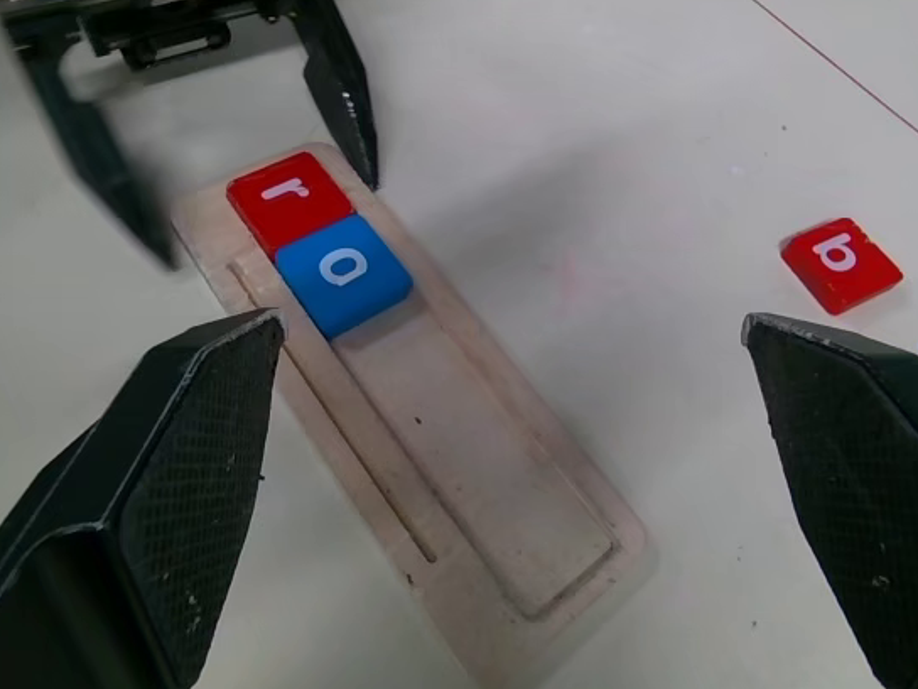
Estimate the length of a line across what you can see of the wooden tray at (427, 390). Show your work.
Actual span ≈ 6.2 cm
Opposite edges: (327, 458), (496, 344)
Span in pixels = √((496 − 327)² + (458 − 344)²) = 204 px
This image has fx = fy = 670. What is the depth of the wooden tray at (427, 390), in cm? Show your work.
Depth = focal length × actual span ÷ span in pixels = 670 × 6.2 ÷ 204 = 20.4 cm
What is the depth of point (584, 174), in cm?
25.2
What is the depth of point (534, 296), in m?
0.223
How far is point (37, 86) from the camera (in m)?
0.195
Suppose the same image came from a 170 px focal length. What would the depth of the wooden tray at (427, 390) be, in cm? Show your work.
Depth = focal length × actual span ÷ span in pixels = 170 × 6.2 ÷ 204 = 5.2 cm
